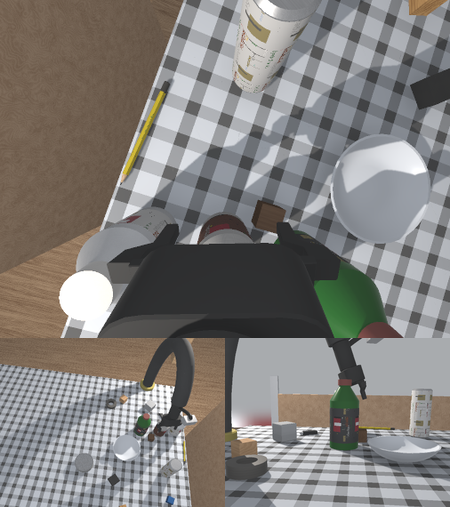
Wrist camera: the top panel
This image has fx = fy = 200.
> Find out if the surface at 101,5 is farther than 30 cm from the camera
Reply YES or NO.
YES
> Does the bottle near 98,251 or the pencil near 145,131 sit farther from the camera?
the pencil
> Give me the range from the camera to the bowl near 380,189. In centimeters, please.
26.1 cm
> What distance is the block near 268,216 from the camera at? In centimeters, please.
23.0 cm
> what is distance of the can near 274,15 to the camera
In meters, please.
0.129 m
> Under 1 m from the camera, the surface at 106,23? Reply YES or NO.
YES
